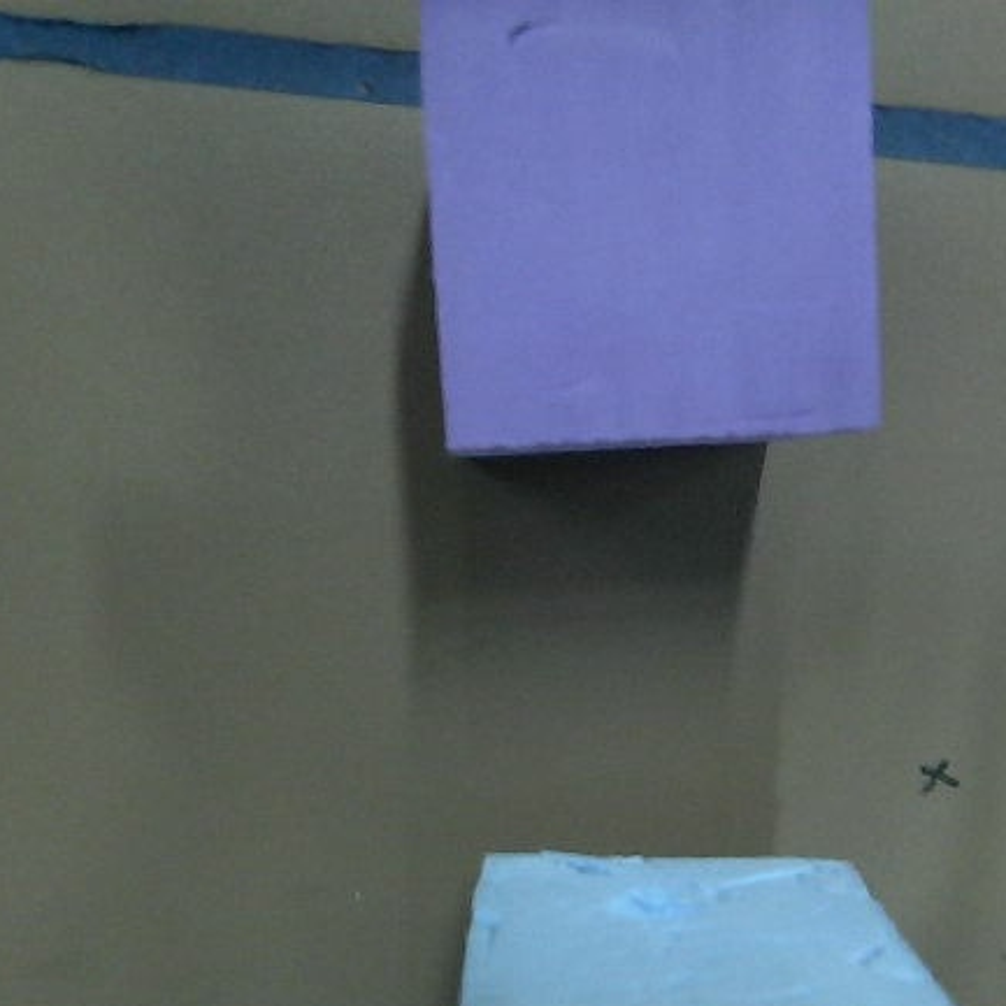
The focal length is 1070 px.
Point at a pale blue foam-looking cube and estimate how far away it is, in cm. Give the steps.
Pixel: (633, 986)
Endpoints: (463, 983), (935, 983)
Size in the image = 935 − 463 = 472 px
Real size ≈ 6.0 cm
Distance = focal length × real size ÷ size in the image = 1070 × 6.0 ÷ 472 = 13.6 cm
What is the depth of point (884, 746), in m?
0.213
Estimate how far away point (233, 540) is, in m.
0.200
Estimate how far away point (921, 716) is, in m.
0.213
